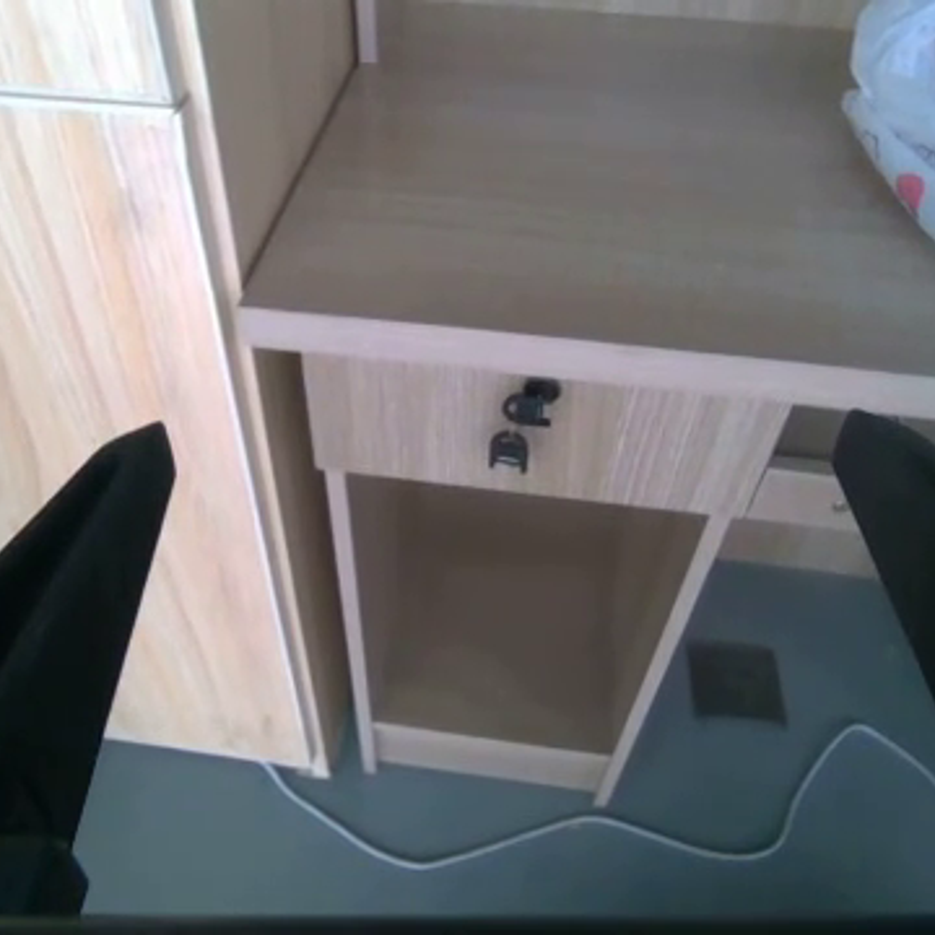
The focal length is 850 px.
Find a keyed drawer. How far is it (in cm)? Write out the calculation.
Location: (660, 450)
Edge pixels: (310, 410), (764, 461)
Size in pixels = √((764 − 310)² + (461 − 410)²) = 457 px
True size ≈ 27.5 cm
Distance = focal length × true size / size in pixels = 850 × 27.5 / 457 = 51.1 cm
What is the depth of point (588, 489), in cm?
54.2
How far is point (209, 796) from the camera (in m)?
0.943
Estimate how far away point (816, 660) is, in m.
1.044
